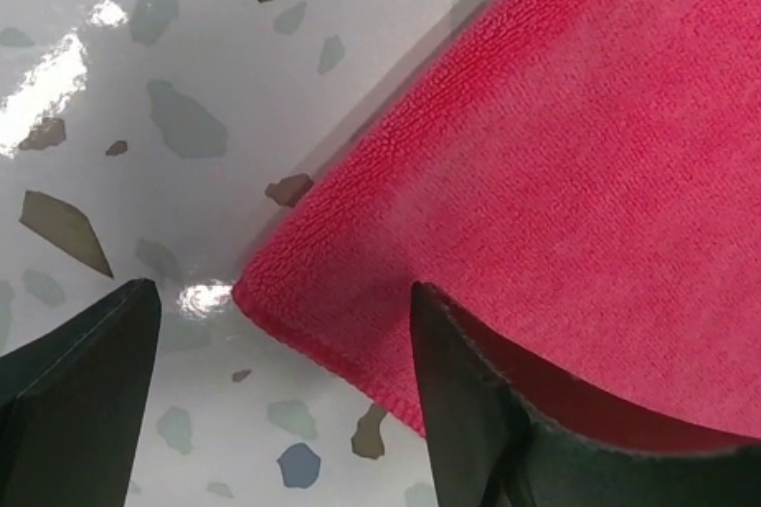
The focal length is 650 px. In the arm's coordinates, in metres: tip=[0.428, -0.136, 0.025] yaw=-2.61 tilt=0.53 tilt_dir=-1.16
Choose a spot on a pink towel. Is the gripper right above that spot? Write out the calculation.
Pink towel: at (606, 172)
Going straight down, the gripper lands at: (281, 278)
Error right in the image ≈ 0.078 m
Error up in the image ≈ 0.025 m
Image right, in the arm's axes = (cos(yaw), sin(yaw)) = (cos(-2.61), sin(-2.61)) = (-0.862, -0.507)
Image up, in the arm's axes = (-sin(yaw), cos(yaw)) = (0.507, -0.862)
Move = error right · image right + error up · image up = 0.078 · (-0.862, -0.507) + 0.025 · (0.507, -0.862) = (-0.055, -0.061) m
Goal = tip + move = (0.428, -0.136) + (-0.055, -0.061) = (0.373, -0.197) m
Distance to move = √((-0.055)² + (-0.061)²) = 0.082 m
Lined up (within 0.02 m)? 0.082 ≥ 0.02, so no
